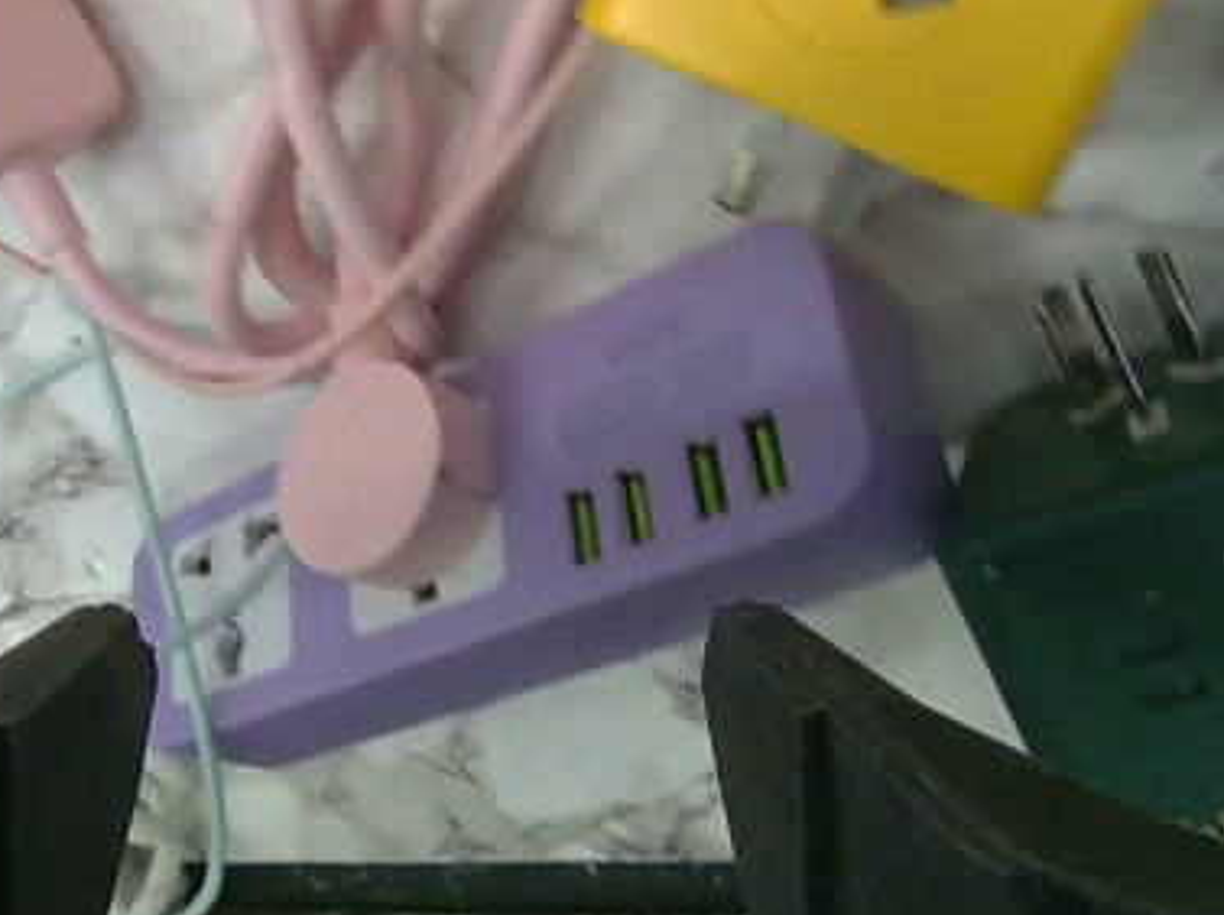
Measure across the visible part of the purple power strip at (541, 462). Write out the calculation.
True size: about 5.3 cm
Edges: (507, 353), (605, 662)
Size in the image = sqrt((605 - 507)^2 + (662 - 353)^2) = 324 px
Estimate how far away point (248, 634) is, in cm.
23.7
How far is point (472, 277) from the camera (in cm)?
24.0
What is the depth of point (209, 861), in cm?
31.6
